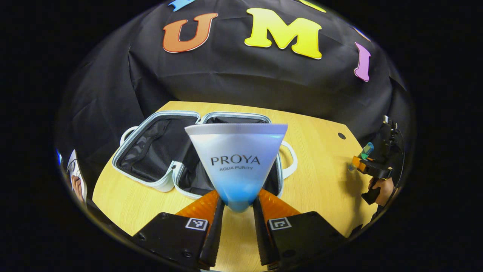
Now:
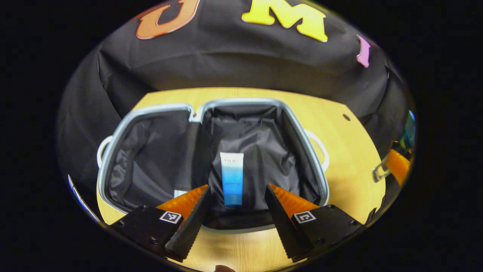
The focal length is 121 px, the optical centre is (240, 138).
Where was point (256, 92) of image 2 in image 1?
[256, 109]
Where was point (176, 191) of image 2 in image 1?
[172, 162]
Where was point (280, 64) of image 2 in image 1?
[277, 85]
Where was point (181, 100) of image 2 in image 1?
[194, 109]
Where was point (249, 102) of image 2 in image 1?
[241, 116]
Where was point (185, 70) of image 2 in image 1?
[201, 86]
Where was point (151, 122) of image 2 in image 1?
[169, 122]
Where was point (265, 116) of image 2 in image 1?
hidden
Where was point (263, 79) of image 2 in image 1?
[262, 99]
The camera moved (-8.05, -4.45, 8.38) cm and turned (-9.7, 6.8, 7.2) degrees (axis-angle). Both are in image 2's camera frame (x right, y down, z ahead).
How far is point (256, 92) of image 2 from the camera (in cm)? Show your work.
Same point in image 1: (256, 109)
Lens distortion: too large to triangulate
Depth by eye ≈ 45.9 cm
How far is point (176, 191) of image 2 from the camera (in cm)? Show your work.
Same point in image 1: (172, 162)
Lens distortion: too large to triangulate
Depth by eye ≈ 14.1 cm
